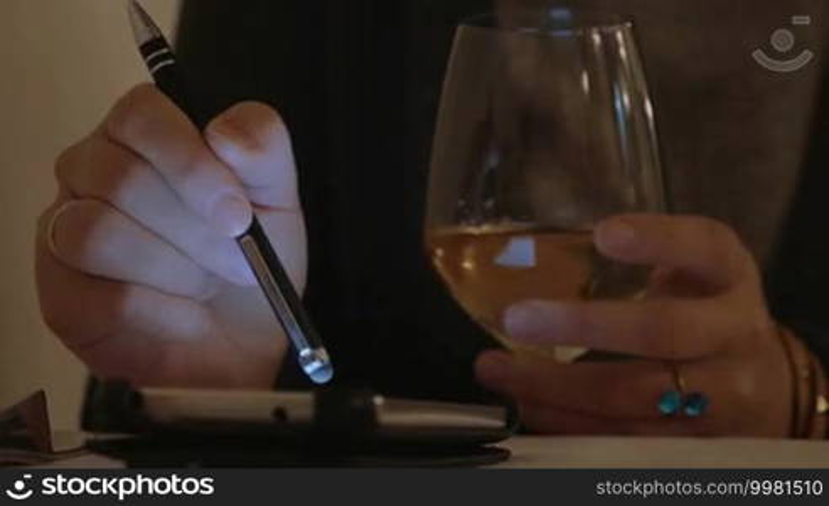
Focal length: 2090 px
For the blue beaded ring near 683,400, the width is 1.7 cm.
For the wine glass near 541,161, the width is 8.3 cm.
A ruler laid along the smartphone near 297,417 would read about 13.2 cm.
